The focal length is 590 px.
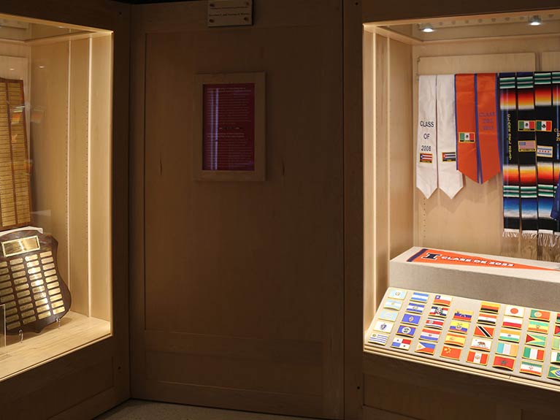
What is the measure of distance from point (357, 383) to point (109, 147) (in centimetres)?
177

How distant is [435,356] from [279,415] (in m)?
0.90

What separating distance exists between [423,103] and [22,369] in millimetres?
2430

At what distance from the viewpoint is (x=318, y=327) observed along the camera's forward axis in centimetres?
301

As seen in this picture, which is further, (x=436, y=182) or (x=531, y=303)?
(x=436, y=182)

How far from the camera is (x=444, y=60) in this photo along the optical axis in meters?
3.30

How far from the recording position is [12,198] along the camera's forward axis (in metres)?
2.93

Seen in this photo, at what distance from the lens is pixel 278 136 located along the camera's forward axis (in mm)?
3023

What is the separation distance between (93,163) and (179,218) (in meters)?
0.54

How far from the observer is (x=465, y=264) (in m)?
3.04

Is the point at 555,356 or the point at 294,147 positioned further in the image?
the point at 294,147

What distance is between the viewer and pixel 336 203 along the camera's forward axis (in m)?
2.95

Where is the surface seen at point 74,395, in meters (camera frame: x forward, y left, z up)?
(3.01, 1.02, -0.92)

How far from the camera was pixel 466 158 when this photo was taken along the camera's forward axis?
325cm

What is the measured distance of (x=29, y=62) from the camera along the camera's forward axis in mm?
2924

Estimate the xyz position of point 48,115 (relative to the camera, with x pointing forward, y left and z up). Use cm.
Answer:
(304, 115, 47)

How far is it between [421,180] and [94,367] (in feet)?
6.67

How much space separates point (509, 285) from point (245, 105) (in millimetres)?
1591

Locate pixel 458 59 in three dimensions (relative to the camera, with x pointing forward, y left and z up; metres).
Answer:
(3.27, -1.00, 0.84)

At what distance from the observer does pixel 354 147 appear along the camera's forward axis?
2.90 metres
